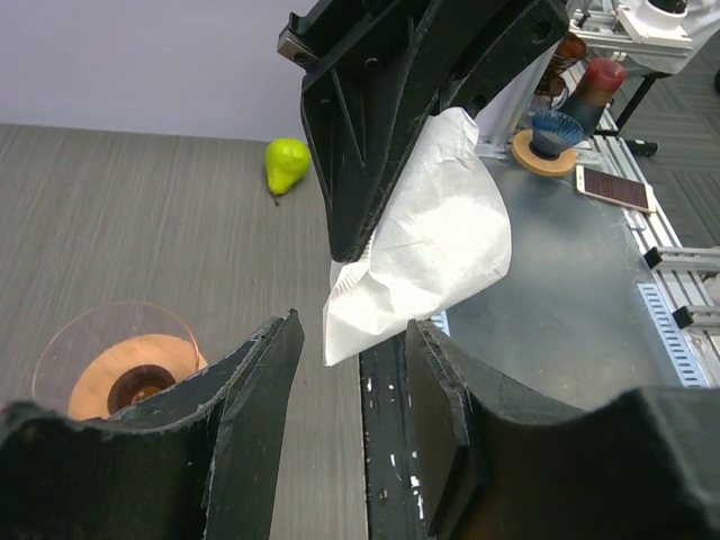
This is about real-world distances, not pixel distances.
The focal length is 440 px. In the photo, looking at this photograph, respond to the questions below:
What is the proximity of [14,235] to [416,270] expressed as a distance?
2.218ft

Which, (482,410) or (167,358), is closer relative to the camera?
(482,410)

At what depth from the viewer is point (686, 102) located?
8.578ft

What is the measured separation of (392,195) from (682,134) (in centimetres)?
296.1

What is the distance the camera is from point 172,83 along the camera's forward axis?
716 millimetres

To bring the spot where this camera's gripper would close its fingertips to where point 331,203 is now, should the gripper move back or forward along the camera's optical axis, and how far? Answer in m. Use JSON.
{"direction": "forward", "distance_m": 0.042}

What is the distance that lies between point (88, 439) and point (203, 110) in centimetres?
80.8

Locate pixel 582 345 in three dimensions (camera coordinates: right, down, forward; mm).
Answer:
(324, 108, 642)

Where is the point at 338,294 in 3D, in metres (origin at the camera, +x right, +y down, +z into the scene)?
(-0.009, 0.009, 0.173)

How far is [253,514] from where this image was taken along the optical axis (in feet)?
0.303

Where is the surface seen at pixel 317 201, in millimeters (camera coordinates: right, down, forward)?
(-71, -115, 726)

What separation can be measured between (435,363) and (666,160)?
2.744 metres

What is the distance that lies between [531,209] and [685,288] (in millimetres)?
281

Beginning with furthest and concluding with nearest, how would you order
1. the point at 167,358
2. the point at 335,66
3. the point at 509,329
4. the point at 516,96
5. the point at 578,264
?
the point at 516,96 → the point at 578,264 → the point at 509,329 → the point at 167,358 → the point at 335,66

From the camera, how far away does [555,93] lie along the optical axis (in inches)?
32.99

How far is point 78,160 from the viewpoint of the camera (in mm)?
707

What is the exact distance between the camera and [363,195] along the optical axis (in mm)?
173

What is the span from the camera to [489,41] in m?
0.157

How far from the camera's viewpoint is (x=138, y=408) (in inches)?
2.92

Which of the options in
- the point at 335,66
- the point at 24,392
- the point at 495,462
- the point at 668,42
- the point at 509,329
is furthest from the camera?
the point at 668,42

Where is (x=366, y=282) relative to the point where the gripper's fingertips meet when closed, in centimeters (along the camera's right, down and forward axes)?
(0.5, -1.4, 2.7)

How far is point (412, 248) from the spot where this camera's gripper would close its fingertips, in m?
0.046

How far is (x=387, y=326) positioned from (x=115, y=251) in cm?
57.7

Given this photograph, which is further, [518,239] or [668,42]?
[668,42]

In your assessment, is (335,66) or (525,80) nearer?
(335,66)

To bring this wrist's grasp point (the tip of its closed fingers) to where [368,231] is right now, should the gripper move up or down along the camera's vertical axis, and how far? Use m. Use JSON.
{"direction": "up", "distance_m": 0.034}

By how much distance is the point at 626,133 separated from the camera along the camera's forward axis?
2354 millimetres
